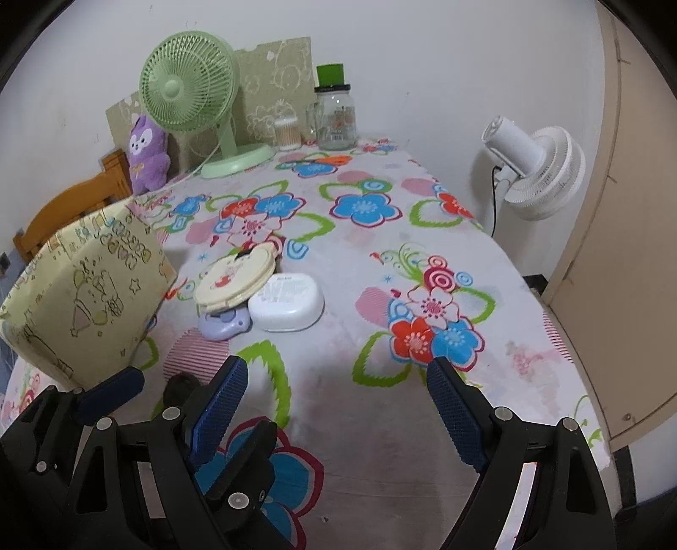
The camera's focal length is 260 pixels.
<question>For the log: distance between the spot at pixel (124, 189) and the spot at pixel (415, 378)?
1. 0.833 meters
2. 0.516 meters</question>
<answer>1</answer>
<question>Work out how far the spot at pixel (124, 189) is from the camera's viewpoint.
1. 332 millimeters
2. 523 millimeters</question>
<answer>2</answer>
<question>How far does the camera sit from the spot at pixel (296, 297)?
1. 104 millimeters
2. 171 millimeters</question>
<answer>2</answer>
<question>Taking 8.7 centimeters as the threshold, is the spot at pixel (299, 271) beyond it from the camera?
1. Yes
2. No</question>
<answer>1</answer>
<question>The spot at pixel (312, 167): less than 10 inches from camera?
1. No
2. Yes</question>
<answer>1</answer>
